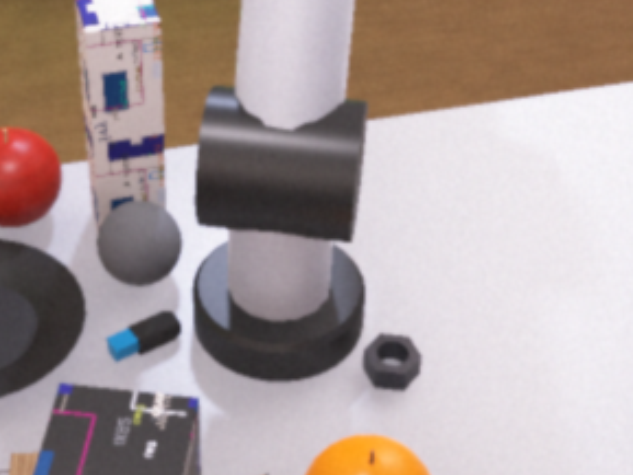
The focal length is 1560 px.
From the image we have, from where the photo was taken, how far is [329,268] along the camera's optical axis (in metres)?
0.975

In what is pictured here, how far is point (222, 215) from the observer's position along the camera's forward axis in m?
0.910

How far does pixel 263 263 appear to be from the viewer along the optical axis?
37.21 inches

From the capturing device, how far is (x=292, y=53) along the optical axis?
2.896ft

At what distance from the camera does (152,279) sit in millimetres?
1019

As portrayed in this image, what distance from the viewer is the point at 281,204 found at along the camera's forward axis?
89.7 cm

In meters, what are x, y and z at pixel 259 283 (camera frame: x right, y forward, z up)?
(-0.035, 0.958, -0.028)

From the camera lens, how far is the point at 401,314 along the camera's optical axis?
1.034 metres

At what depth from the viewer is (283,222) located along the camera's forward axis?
2.976ft

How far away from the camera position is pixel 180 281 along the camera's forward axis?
1.048m
